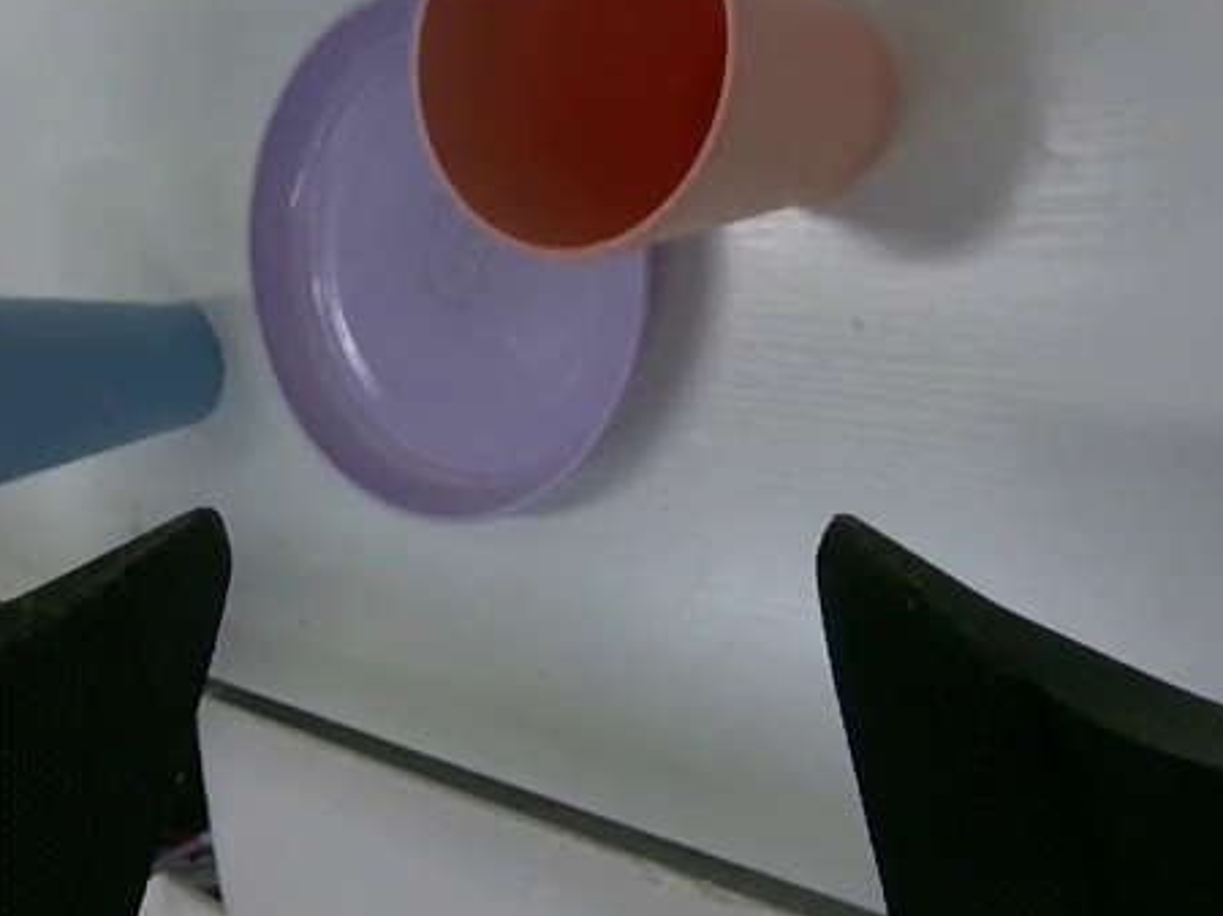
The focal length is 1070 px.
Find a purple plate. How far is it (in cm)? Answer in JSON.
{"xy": [449, 362], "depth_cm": 42.8}
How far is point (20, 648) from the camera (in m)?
0.09
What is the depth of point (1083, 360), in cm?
29.3
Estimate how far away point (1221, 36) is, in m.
0.26
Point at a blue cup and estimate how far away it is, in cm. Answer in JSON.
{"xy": [4, 390], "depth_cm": 42.0}
